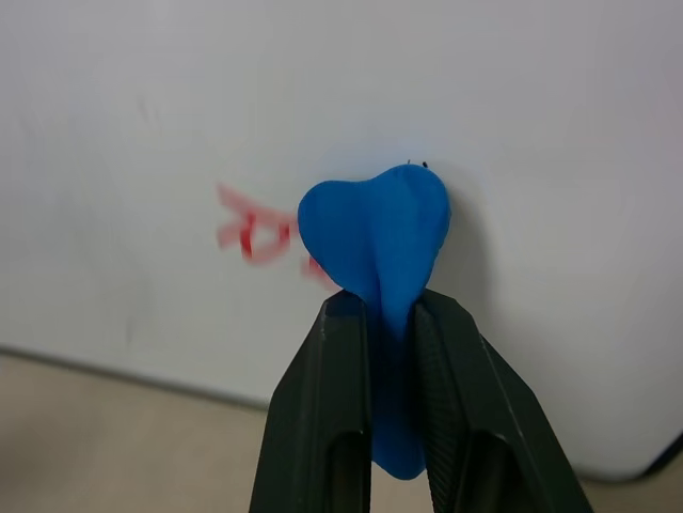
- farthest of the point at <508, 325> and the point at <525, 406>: the point at <508, 325>
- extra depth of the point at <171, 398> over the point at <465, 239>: 2.6 inches
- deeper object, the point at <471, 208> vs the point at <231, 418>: the point at <231, 418>
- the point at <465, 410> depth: 2.4 inches
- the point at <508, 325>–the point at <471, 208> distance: 1.6 inches
